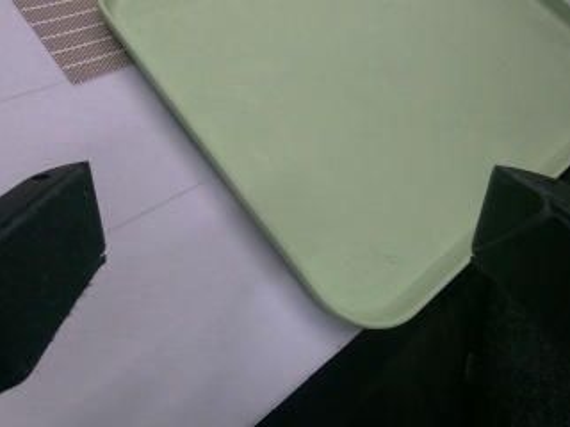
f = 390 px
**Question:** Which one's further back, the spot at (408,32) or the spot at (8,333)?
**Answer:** the spot at (408,32)

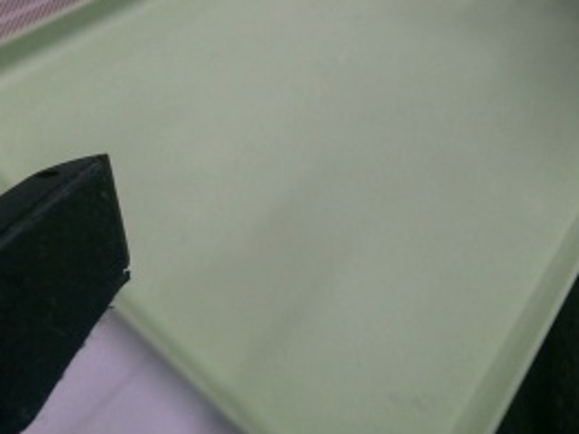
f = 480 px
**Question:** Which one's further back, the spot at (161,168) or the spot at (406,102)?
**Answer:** the spot at (406,102)

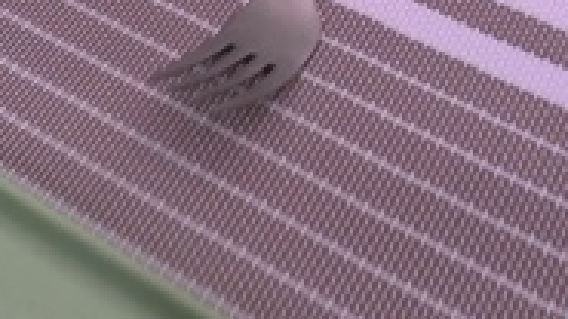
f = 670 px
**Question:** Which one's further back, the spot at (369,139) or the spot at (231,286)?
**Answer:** the spot at (369,139)

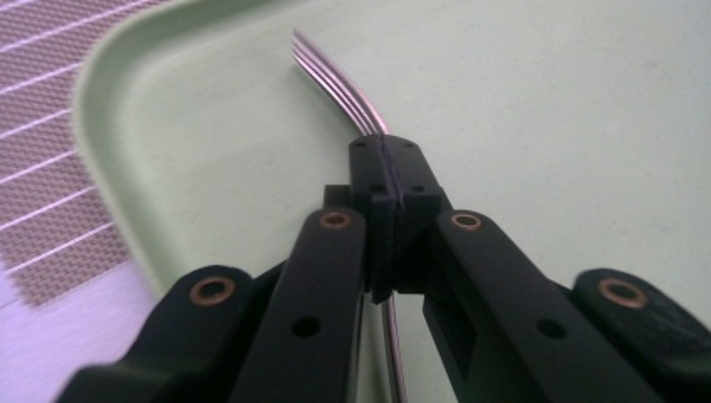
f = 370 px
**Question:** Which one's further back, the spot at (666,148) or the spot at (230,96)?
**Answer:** the spot at (666,148)

